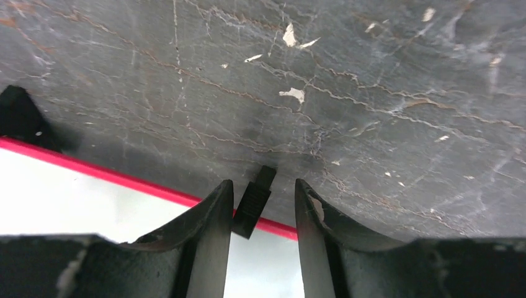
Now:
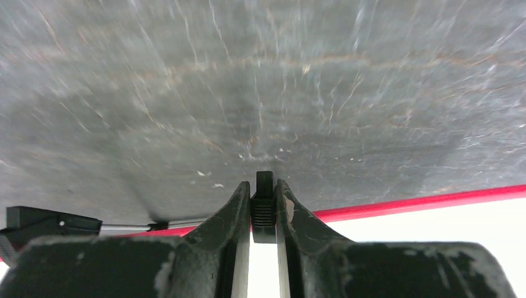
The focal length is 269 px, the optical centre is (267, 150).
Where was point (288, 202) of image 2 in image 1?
on the gripper
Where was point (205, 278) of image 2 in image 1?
on the gripper
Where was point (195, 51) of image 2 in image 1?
out of view
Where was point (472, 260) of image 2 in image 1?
on the gripper
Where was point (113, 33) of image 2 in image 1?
out of view
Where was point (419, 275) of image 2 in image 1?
on the gripper
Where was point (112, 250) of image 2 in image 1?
on the gripper
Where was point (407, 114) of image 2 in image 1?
out of view
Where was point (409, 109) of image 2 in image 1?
out of view
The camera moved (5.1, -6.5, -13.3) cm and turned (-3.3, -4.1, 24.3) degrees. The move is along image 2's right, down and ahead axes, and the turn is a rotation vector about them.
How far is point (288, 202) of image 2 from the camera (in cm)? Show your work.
Match in image 1: it moves with the camera, so can't triangulate
Depth by eye ≈ 10.6 cm
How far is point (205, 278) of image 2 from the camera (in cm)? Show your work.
Match in image 1: it moves with the camera, so can't triangulate
Depth by eye ≈ 5.1 cm
